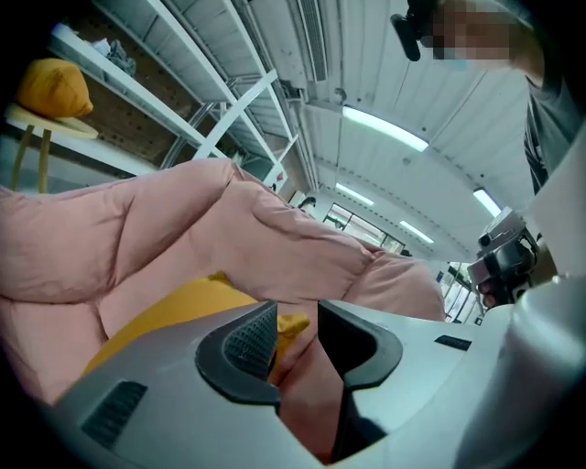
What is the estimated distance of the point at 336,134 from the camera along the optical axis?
2.519 m

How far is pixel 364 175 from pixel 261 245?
3935mm

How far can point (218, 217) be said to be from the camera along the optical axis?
0.945ft

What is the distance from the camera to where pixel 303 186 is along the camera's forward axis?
5.154 metres

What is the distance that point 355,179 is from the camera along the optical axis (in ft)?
11.722

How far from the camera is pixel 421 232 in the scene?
3188mm

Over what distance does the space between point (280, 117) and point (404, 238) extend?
18.745ft

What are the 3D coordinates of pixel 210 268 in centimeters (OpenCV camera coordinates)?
(-17.2, 7.0, 24.6)

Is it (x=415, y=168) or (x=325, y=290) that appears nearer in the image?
(x=325, y=290)

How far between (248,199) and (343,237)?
217 mm

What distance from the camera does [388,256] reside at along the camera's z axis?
24.3 centimetres

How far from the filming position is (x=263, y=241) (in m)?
0.256

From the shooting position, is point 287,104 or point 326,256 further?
point 287,104

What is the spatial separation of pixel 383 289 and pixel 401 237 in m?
5.991

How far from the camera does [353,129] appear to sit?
2144mm

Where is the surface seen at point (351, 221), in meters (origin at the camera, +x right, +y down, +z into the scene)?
(2.140, -0.501, 5.226)

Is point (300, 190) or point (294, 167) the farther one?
point (300, 190)

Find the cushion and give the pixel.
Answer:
(174,316)
